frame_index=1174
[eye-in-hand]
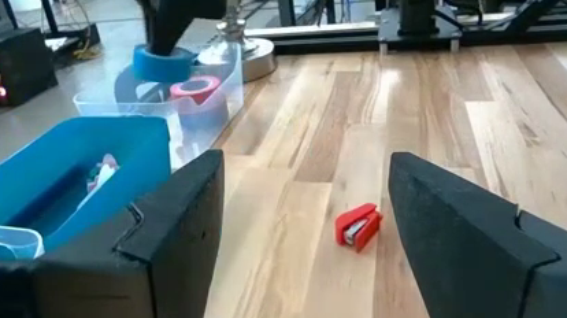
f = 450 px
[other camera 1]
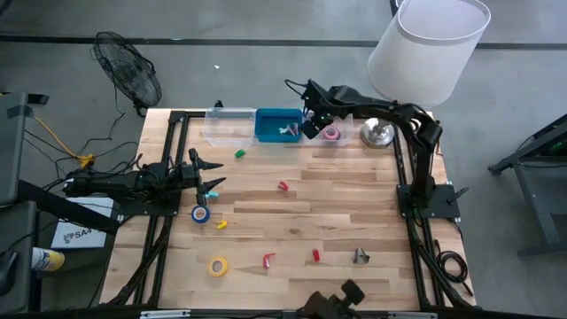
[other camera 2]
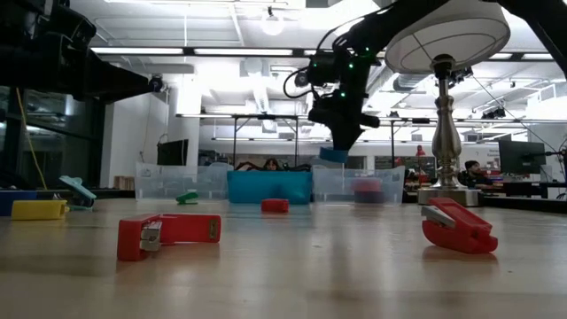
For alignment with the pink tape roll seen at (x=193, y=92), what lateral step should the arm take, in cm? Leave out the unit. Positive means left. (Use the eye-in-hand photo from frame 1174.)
10.3
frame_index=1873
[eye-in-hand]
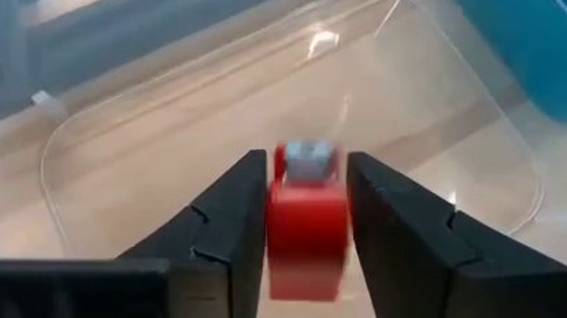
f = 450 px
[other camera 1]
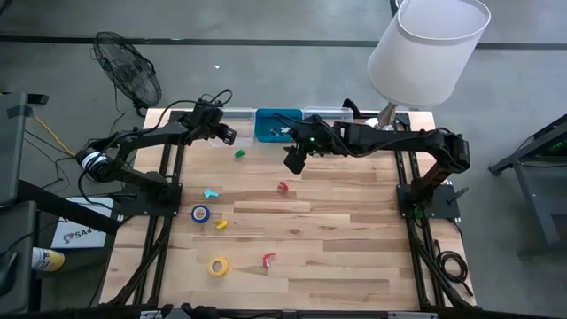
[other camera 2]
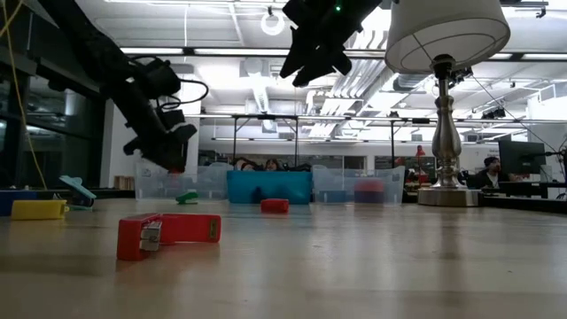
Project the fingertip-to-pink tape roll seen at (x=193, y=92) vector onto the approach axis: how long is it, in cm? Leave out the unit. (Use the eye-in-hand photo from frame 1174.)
41.4
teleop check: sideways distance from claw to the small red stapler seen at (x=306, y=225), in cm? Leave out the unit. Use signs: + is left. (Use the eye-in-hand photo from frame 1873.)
0.3
